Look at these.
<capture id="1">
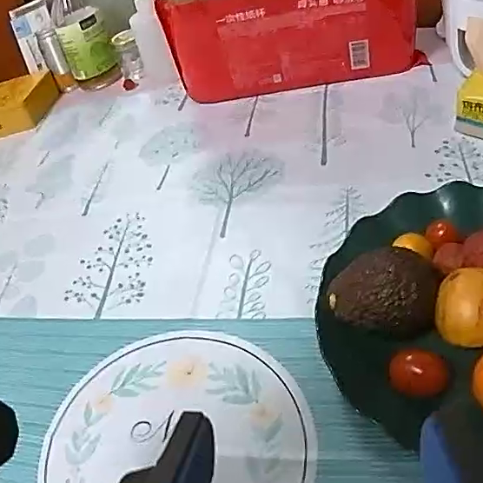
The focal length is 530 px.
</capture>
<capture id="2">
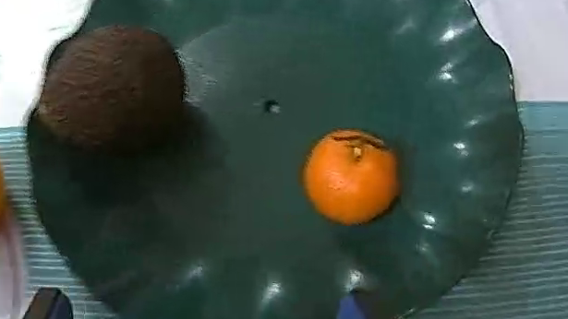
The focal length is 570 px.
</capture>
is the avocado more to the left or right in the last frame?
Left
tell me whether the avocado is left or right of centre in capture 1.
Right
